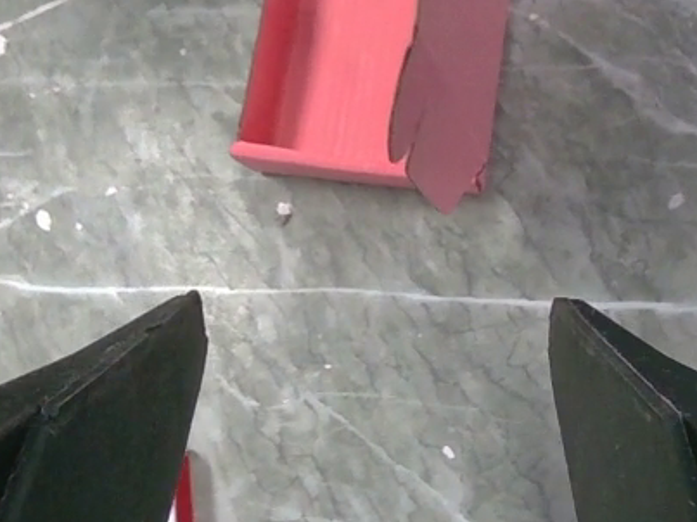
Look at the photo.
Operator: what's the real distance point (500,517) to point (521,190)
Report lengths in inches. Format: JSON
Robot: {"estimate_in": 4.1}
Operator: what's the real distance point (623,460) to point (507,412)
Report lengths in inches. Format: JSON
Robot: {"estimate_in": 5.6}
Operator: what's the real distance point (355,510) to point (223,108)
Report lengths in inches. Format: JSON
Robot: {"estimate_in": 5.8}
